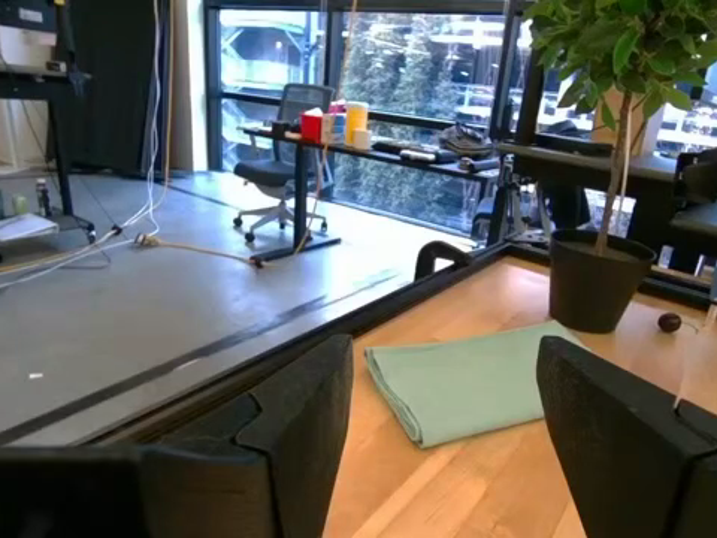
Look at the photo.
The camera is separated from the spot at (33, 123) by 3.5 m.
The estimated depth of the spot at (99, 206) from the camera is 3.7 m.
From where the picture was taken, the spot at (362, 478) is about 0.3 m away.
Between the spot at (365, 492) and the spot at (604, 392), the more distant from the lens is the spot at (365, 492).
Seen from the camera, the spot at (75, 160) lies at a depth of 4.2 m.
The depth of the spot at (402, 85) is 3.5 m.
